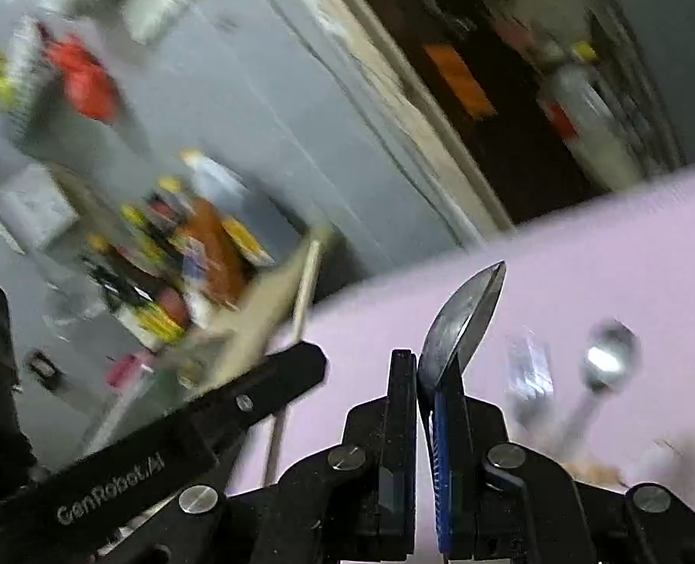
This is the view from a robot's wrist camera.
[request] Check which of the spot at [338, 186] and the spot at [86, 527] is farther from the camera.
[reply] It would be the spot at [338, 186].
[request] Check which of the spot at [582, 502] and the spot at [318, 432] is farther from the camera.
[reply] It would be the spot at [318, 432].
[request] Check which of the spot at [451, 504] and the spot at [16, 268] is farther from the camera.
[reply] It would be the spot at [16, 268].
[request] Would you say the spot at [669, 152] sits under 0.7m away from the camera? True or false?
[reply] false
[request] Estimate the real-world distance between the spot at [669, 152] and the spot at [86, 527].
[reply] Roughly 1.515m in a straight line.
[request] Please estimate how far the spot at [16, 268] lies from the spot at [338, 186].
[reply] Roughly 0.734m in a straight line.
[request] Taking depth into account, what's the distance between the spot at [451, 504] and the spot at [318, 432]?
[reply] My estimate is 0.330m.
